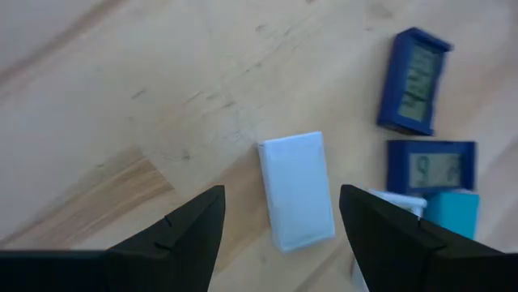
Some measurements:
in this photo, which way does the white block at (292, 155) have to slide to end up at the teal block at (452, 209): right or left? Right.
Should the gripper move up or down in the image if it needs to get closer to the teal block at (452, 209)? Down.
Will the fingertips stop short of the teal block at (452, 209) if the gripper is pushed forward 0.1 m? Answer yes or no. No.
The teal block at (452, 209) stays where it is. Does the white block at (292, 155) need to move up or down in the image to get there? Down.
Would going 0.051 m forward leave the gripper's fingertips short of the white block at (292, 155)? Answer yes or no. No.
